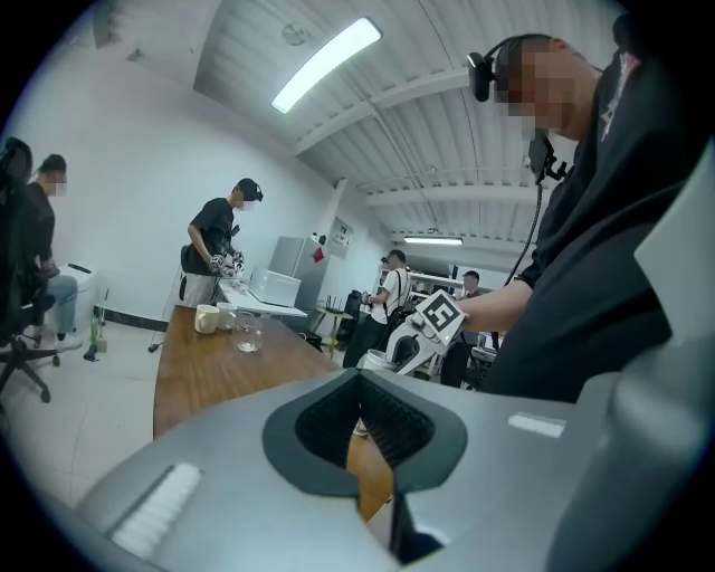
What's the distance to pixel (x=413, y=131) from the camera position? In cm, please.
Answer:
around 147.4 cm
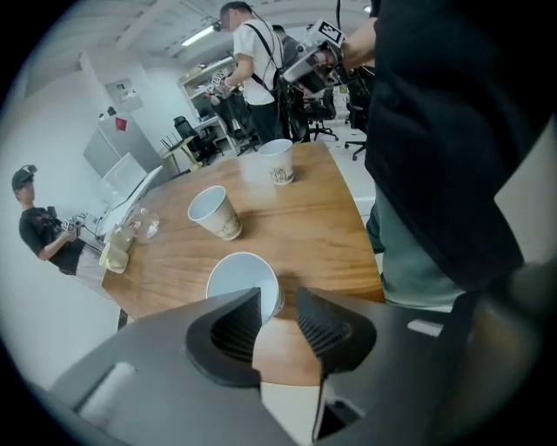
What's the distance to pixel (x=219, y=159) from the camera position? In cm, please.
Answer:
around 241.1 cm
